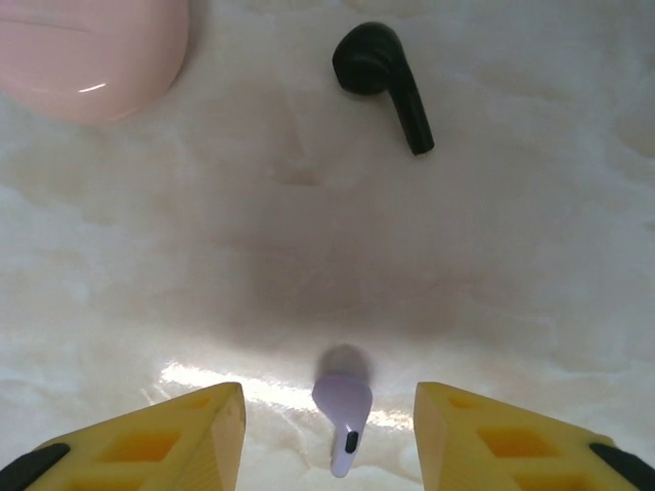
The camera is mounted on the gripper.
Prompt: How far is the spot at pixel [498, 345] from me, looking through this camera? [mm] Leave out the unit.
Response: 112

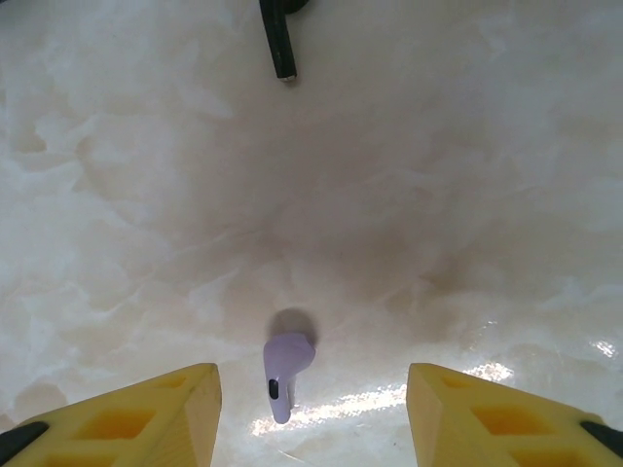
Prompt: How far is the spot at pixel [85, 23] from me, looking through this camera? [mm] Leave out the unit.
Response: 122

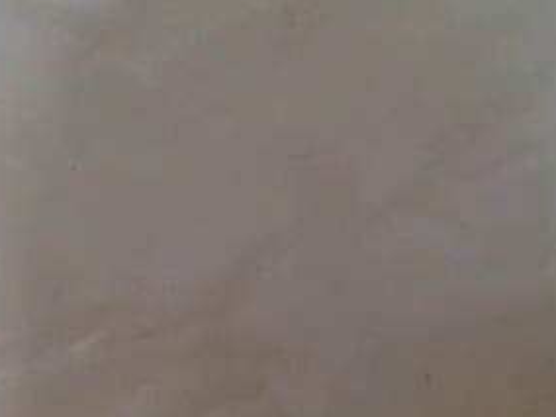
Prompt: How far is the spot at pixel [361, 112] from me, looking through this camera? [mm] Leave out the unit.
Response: 85

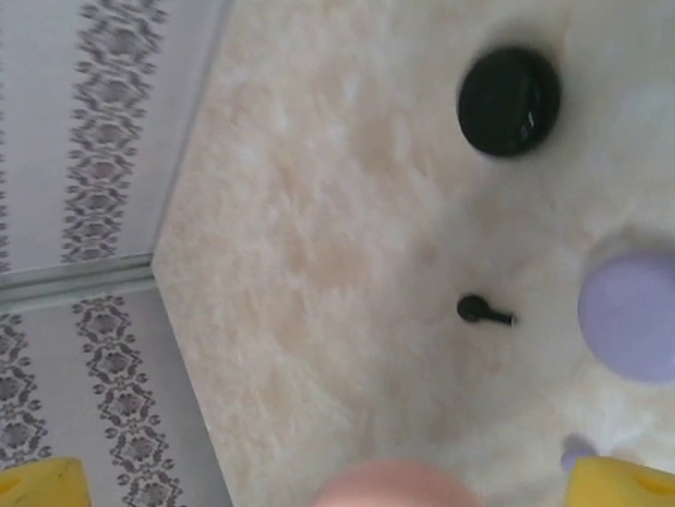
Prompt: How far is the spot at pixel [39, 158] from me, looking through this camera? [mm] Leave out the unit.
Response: 600

